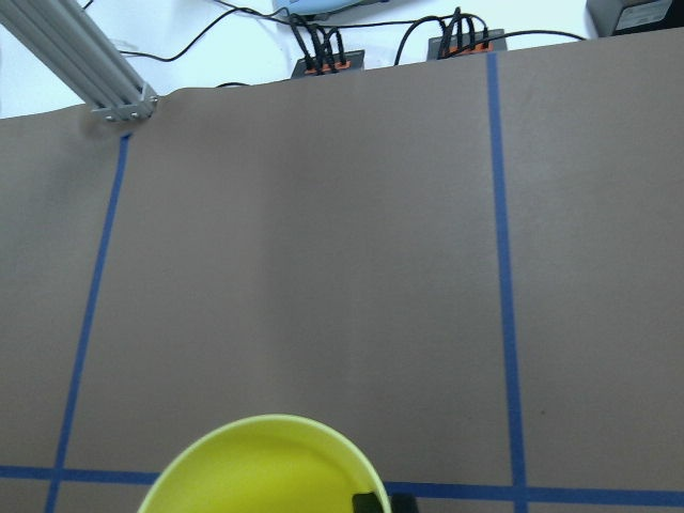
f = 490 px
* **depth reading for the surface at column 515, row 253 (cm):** 40.9
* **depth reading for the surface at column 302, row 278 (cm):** 44.8
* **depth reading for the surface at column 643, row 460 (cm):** 34.5
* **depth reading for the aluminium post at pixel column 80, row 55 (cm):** 48.1
